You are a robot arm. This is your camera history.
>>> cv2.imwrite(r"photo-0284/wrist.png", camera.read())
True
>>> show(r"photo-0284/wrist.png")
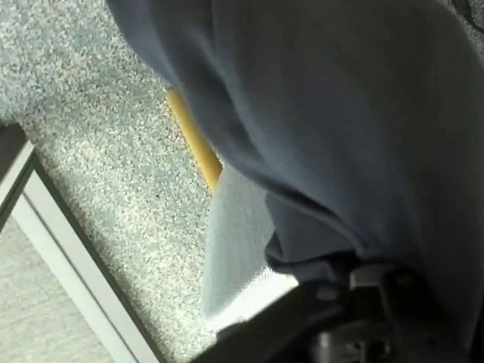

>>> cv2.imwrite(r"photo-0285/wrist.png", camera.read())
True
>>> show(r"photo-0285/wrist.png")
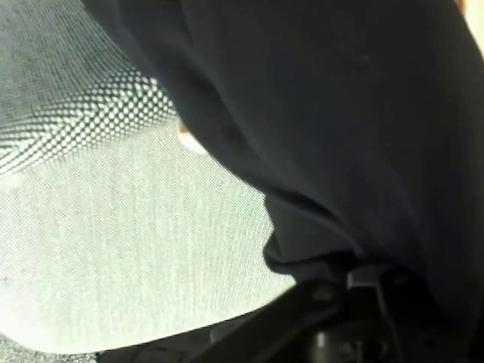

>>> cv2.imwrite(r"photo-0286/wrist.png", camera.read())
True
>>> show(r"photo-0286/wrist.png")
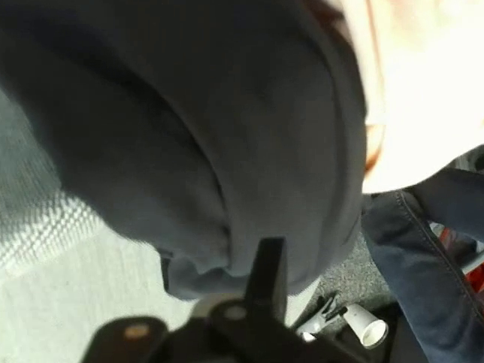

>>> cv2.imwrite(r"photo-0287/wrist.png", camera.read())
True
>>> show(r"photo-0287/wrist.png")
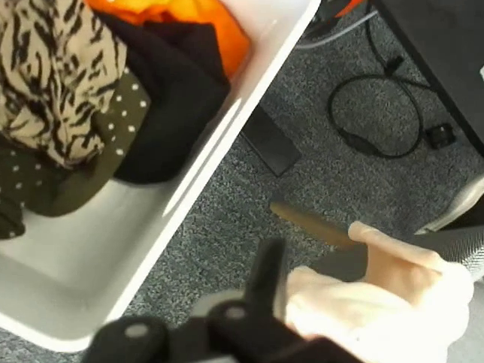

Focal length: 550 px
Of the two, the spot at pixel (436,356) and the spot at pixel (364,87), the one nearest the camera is the spot at pixel (436,356).
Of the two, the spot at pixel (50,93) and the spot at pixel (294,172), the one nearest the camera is the spot at pixel (50,93).
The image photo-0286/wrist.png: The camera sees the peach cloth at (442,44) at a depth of 7.3 inches.
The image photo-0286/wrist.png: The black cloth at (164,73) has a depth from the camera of 7.2 inches.
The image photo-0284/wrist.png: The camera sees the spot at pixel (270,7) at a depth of 5.0 inches.
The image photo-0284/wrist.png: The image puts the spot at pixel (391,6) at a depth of 4.8 inches.
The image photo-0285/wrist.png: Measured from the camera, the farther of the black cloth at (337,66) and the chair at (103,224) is the chair.
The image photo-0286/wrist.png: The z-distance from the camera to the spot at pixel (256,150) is 7.6 inches.
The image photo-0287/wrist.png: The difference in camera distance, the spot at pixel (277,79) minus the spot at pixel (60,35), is 32.2 inches.
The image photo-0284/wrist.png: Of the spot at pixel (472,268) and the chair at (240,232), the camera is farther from the chair at (240,232).
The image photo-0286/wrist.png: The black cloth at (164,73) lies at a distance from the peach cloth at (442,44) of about 3.8 inches.
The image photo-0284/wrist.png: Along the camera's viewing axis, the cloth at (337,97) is 4.7 inches out.
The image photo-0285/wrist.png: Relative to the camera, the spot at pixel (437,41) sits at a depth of 4.8 inches.
